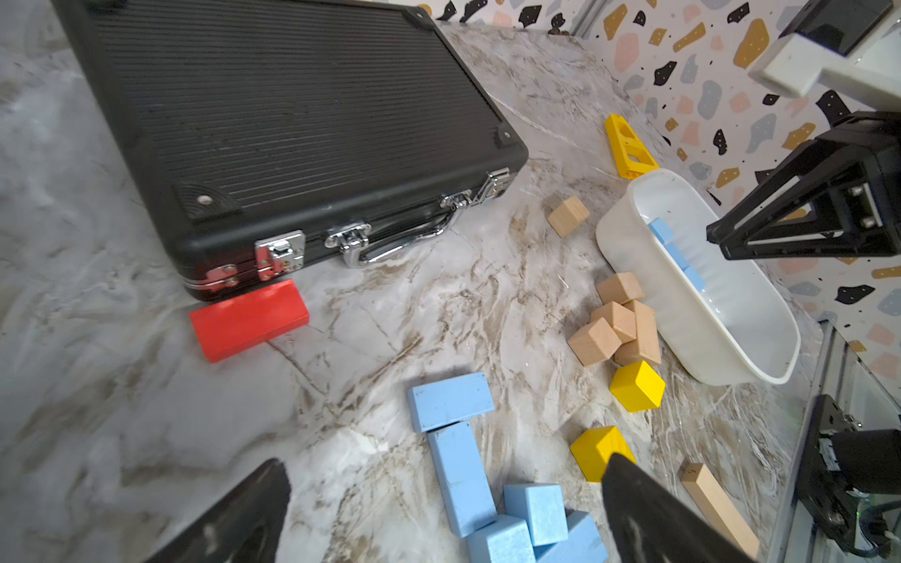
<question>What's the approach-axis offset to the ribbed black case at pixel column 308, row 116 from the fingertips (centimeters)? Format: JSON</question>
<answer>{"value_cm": 18.5}</answer>
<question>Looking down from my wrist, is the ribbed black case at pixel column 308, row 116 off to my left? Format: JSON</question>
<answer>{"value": true}</answer>
